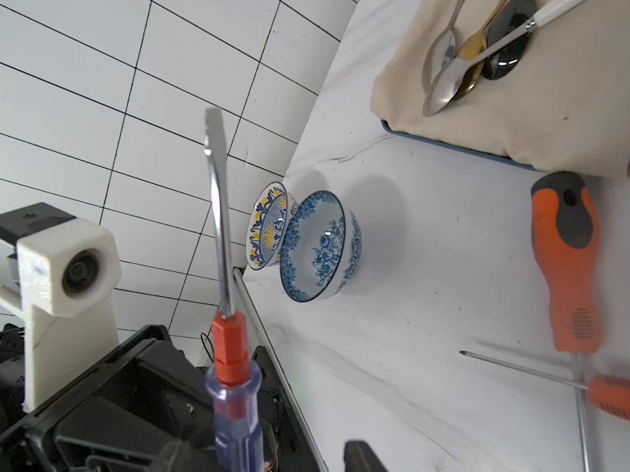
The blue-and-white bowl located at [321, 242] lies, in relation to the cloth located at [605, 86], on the left side of it in the image.
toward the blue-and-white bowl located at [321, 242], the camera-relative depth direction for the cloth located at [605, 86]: farther
